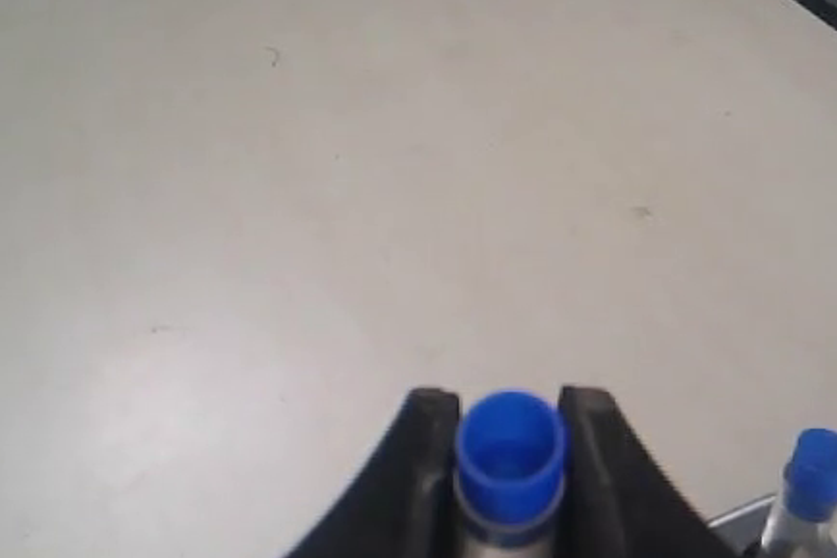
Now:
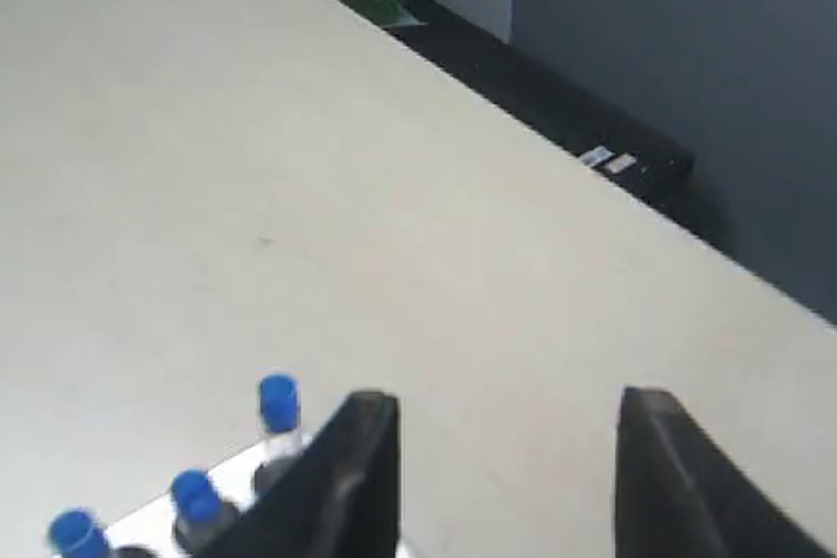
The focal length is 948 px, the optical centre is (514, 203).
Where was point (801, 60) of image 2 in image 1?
out of view
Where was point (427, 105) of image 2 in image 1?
[831, 78]
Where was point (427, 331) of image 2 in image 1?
out of view
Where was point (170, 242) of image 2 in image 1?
[537, 196]
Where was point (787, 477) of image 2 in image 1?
out of view
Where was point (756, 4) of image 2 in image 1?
out of view
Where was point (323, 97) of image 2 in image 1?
[705, 53]
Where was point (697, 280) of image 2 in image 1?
out of view
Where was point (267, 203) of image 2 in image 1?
[645, 168]
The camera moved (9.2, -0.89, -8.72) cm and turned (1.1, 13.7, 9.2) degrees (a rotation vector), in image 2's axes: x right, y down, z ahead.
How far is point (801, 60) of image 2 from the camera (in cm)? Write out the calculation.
Match in image 1: out of view, so can't triangulate
Estimated depth ≈ 80.6 cm
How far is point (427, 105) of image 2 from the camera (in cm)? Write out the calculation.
Match in image 1: (831, 78)
Lens distortion: small
Corrected for the turn = (831, 78) rotated by (-1.1, -13.7, -9.2) degrees = (573, 73)
Parallax in x = 573 - 427 = 146 px
Pixels from centre = 573 - 514 = 59 px
Depth = (focal length × move right - pixels from centre × move ahead) / parallax = (948 × 9.2 - 59 × (-8.72)) / 146 = (8721.6 - (-514.48)) / 146 = 9236.08 / 146 = 63.3 cm
